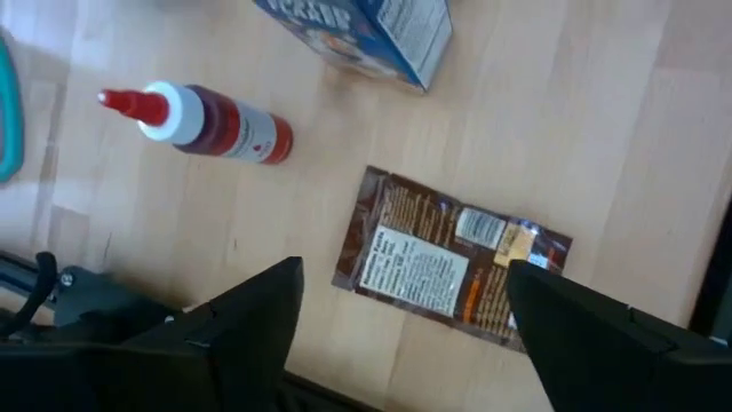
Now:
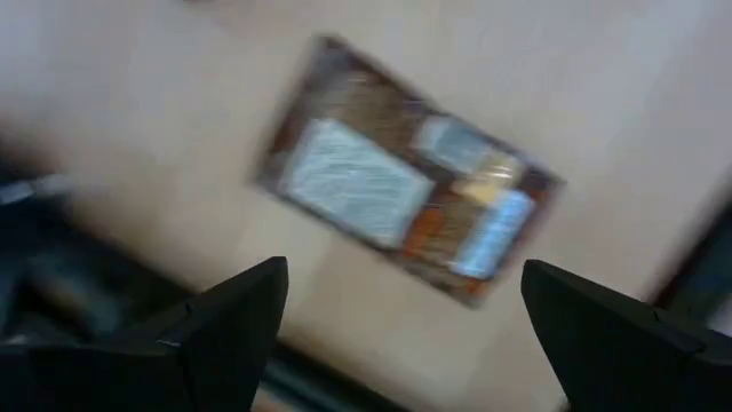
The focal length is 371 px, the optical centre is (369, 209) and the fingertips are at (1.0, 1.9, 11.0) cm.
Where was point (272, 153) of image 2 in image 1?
[347, 259]
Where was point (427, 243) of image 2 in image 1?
[475, 307]
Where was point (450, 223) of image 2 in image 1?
[489, 288]
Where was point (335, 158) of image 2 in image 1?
[393, 254]
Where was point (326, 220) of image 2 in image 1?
[396, 303]
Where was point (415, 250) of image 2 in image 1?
[468, 315]
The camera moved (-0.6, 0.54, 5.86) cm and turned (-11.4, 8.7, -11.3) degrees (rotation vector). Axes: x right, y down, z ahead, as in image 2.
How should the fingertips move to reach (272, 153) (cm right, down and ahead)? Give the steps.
Same point in image 1: (347, 259)
Lens distortion: small
Corrected for the turn = (347, 259) rotated by (11.4, -8.7, 11.3) degrees = (288, 174)
Shift in y = 174 - 153 = 21 px
Pixels from centre = 174 - 209 = -35 px
Depth = (focal length × move down - pixels from centre × move ahead) / shift = (371 × 0.54 - (-35) × 5.86) / 21 = (200.34 - (-205.1)) / 21 = 405.44 / 21 = 19.3 cm
Right of the camera = (x - centre x) × depth / focal length = (272 - 369) × 19.3 / 371 = -5.0 cm
Down from the camera = (y - centre y) × depth / focal length = (153 - 209) × 19.3 / 371 = -2.9 cm
From the fingertips = (right, down, depth) - fingertips = (-5.0, -2.9, 19.3) - (1.0, 1.9, 11.0) = (-6.0, -4.8, 8.3) cm
If I closed now, would that point be between the fingertips? no
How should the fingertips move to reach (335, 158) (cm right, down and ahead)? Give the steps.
Same point in image 1: (393, 254)
Lens distortion: small
Corrected for the turn = (393, 254) rotated by (11.4, -8.7, 11.3) degrees = (335, 179)
Shift in y = 179 - 158 = 21 px
Pixels from centre = 179 - 209 = -30 px
Depth = (focal length × move down - pixels from centre × move ahead) / shift = (371 × 0.54 - (-30) × 5.86) / 21 = (200.34 - (-175.8)) / 21 = 376.14 / 21 = 17.9 cm
Right of the camera = (x - centre x) × depth / focal length = (335 - 369) × 17.9 / 371 = -1.6 cm
Down from the camera = (y - centre y) × depth / focal length = (158 - 209) × 17.9 / 371 = -2.5 cm
From the fingertips = (right, down, depth) - fingertips = (-1.6, -2.5, 17.9) - (1.0, 1.9, 11.0) = (-2.6, -4.4, 6.9) cm
If I closed now, would that point be between the fingertips? no
